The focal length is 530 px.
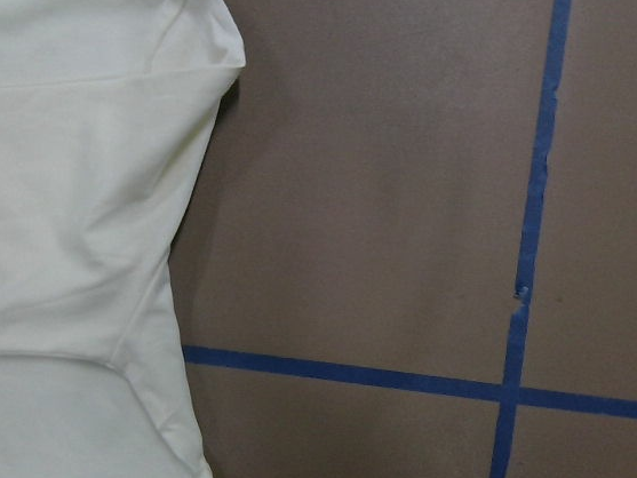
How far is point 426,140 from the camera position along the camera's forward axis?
0.301 metres

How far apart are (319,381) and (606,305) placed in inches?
6.62

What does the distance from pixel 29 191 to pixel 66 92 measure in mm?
61

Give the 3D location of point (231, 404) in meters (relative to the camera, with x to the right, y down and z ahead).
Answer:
(-0.050, 0.095, 0.303)

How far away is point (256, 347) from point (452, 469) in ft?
0.430

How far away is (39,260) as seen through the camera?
30.5 cm

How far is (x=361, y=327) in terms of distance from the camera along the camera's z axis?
0.301 metres

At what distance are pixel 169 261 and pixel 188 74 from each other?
0.353 ft

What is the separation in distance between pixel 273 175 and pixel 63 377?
0.544ft

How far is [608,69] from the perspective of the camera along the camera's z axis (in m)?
0.297

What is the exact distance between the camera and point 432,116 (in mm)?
301

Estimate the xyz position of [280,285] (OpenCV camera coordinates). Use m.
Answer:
(-0.022, 0.027, 0.303)

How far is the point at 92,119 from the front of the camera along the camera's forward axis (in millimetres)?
307

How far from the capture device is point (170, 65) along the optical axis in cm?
30.7

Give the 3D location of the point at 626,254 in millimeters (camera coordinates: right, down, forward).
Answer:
(174, 9, 296)

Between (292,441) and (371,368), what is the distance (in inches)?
2.42

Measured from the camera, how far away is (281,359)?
0.991ft

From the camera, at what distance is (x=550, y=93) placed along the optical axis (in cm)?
29.8
